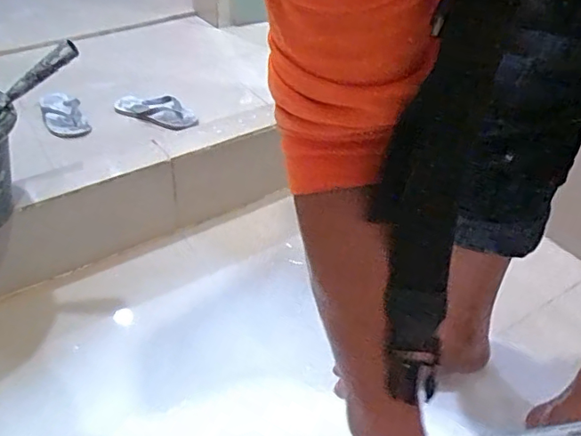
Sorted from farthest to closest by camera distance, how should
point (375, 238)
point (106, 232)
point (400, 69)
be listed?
point (106, 232)
point (375, 238)
point (400, 69)

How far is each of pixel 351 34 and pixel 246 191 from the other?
74.8cm

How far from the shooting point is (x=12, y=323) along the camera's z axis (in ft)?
2.67

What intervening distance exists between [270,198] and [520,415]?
556mm

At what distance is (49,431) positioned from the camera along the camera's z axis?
0.67m

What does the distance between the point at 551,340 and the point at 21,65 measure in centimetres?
180.8

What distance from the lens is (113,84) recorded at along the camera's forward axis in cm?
139.1

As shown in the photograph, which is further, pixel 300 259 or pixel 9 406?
pixel 300 259

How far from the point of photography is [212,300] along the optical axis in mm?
864

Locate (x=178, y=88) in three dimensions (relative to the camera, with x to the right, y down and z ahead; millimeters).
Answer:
(-337, -385, 1493)

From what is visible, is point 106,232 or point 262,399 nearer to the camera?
point 262,399

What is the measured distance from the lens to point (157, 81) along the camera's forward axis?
1480 millimetres

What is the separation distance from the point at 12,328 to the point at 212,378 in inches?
14.11

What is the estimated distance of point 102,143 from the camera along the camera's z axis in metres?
1.12

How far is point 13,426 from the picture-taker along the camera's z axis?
0.66m

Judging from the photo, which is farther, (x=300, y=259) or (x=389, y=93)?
(x=300, y=259)

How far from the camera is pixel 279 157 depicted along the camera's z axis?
1050 mm

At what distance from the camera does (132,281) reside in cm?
87.7

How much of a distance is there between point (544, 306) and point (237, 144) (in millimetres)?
603

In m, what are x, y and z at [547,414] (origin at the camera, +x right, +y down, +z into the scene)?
(0.319, 0.247, 0.681)

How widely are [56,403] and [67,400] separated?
0.60 inches

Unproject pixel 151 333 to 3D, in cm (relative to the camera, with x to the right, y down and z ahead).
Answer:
(-22.4, 18.5, 79.8)

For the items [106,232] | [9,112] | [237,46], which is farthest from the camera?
[237,46]
